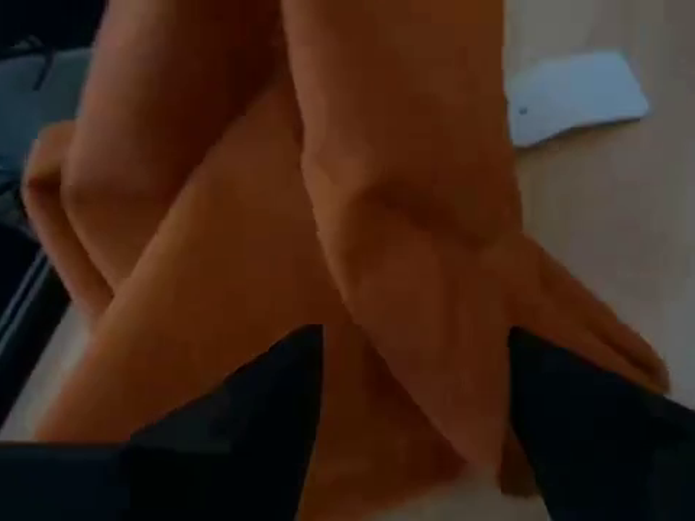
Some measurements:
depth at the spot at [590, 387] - 7 centimetres
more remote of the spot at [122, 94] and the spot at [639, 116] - The spot at [639, 116]
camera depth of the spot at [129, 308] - 13 centimetres
